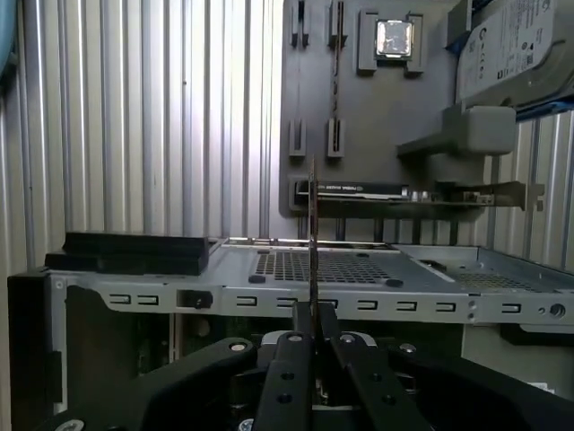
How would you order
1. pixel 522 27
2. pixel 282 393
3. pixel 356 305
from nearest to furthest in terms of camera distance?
pixel 282 393
pixel 356 305
pixel 522 27

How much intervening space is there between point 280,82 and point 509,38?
191 mm

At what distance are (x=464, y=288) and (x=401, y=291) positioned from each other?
0.136 feet

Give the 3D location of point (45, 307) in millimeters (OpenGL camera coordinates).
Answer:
(-133, -48, -193)

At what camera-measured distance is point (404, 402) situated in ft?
0.249

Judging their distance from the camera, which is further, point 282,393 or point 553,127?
point 553,127

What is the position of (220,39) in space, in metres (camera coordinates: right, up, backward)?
(-0.065, 0.174, -0.341)

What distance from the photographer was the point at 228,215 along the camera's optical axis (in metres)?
0.357

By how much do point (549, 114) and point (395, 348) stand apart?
21.6 centimetres

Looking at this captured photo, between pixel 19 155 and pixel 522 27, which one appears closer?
pixel 522 27

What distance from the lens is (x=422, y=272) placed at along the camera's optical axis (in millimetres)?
242

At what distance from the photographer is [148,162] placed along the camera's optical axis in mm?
350

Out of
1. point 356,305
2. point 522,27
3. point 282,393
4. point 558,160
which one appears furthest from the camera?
point 558,160

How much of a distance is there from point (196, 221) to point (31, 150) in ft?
0.577

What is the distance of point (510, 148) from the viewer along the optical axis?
213 mm

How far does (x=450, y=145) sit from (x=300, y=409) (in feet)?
0.711

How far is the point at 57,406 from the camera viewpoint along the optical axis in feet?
0.663

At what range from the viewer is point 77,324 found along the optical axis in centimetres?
20.8

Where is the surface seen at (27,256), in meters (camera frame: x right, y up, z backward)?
(-0.264, -0.037, -0.355)

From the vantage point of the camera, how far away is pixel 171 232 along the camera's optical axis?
1.173 ft

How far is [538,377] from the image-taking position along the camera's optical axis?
21.6cm

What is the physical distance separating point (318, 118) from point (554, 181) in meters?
0.252

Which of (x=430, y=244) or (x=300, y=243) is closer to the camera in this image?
(x=300, y=243)
